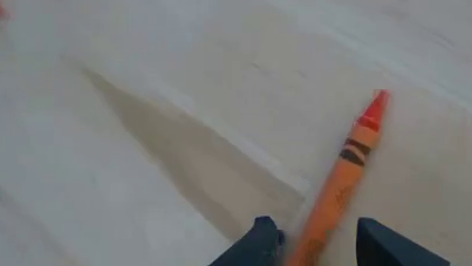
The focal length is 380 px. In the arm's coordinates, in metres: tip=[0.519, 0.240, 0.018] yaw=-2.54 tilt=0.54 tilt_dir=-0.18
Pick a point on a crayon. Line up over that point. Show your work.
Crayon: pixel (335, 186)
Going straight down, the gripper lands at: (338, 226)
Offset right in the picture: about -0.001 m
Offset up in the picture: about 0.013 m
Picture right, in the arm's axes = (cos(yaw), sin(yaw)) = (cos(-2.54), sin(-2.54)) = (-0.824, -0.566)
Picture up, in the arm's axes = (-sin(yaw), cos(yaw)) = (0.566, -0.824)
Move = offset right * picture right + offset up * picture up = -0.001 * (-0.824, -0.566) + 0.013 * (0.566, -0.824) = (0.008, -0.010) m
Goal = tip + move = (0.519, 0.240) + (0.008, -0.010) = (0.527, 0.230) m
Length of the move = sqrt(0.008^2 + (-0.010)^2) = 0.013 m
Lined up already (within 0.02 m)? 0.013 < 0.02, so yes
